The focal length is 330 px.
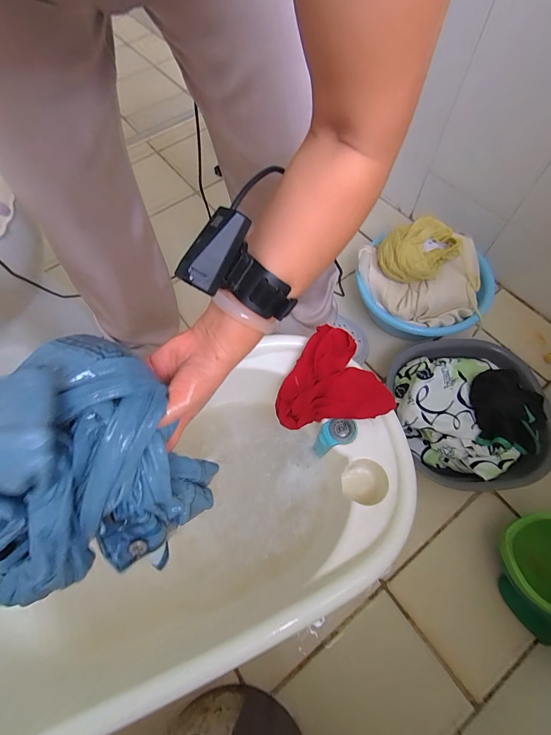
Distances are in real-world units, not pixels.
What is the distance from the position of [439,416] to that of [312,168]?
0.517m

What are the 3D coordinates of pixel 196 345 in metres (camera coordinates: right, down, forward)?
(-0.072, -0.020, 0.300)

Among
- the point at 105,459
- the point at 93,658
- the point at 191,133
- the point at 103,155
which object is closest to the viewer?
the point at 105,459

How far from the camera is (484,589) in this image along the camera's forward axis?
2.062ft

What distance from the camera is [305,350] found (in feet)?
1.882

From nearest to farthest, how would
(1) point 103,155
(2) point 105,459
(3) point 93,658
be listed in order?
(2) point 105,459
(1) point 103,155
(3) point 93,658

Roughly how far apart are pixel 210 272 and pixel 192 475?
0.790ft

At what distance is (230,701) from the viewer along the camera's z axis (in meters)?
0.513

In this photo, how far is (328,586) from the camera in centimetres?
48.4

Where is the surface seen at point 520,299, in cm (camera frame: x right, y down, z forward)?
(64.3, -17.9, 85.7)

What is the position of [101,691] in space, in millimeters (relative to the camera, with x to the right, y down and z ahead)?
(-273, 510, 513)

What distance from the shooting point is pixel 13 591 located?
0.290 metres

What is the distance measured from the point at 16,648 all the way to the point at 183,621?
0.879 ft

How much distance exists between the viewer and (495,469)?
60.5 centimetres

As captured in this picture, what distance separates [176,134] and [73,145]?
3.131ft

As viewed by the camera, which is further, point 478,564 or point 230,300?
point 478,564

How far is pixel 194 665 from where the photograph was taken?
20.56 inches

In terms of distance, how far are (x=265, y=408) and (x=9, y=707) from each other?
58.8 centimetres

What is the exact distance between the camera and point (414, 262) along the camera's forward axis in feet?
2.243

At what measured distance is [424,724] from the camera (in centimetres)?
51.2

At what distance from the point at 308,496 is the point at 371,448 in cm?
17.4

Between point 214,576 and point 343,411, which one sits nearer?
point 343,411
